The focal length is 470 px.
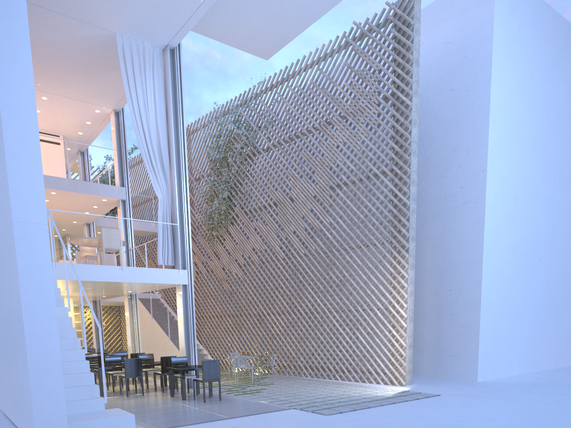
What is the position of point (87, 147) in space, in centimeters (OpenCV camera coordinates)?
(-332, -102, 882)

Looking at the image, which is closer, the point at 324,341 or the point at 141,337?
the point at 324,341

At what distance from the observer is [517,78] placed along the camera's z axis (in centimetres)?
662

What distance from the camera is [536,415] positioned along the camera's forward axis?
341 cm

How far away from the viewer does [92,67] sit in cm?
646

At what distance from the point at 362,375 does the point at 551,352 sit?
3198 millimetres

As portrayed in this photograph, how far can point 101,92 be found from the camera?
7.05 metres

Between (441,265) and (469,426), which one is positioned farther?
(441,265)

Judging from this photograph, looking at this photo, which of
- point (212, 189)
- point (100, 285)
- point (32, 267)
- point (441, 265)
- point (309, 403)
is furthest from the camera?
point (212, 189)

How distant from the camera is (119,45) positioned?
585cm

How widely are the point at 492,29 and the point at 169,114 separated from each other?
12.2 feet

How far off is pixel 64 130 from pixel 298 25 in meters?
4.07

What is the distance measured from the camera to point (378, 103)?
20.2ft

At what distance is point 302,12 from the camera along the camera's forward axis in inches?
237

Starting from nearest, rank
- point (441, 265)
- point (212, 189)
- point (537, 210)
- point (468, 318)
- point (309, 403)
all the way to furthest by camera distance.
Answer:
point (309, 403) < point (468, 318) < point (441, 265) < point (537, 210) < point (212, 189)

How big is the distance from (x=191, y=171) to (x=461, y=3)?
459 cm

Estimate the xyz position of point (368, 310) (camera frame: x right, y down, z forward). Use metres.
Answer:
(1.02, 1.11, 5.71)

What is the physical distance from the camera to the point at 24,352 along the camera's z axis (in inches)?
112

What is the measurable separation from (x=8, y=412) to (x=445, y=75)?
6.19 meters

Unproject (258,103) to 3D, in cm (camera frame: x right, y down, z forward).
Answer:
(-39, -146, 783)

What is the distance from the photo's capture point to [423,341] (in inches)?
246

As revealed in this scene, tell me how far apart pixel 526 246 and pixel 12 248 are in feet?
19.6

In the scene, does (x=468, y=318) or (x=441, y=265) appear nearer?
(x=468, y=318)
